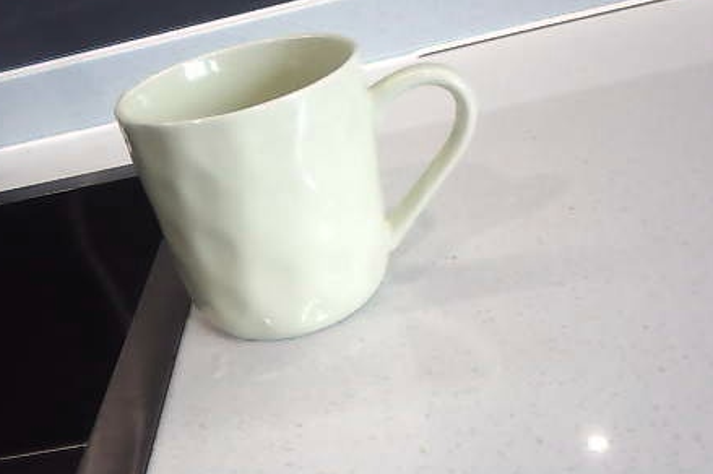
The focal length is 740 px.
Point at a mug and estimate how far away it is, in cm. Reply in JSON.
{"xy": [250, 137], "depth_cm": 23.5}
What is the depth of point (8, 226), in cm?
47.9
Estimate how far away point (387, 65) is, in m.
0.55
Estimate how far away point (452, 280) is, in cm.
29.3
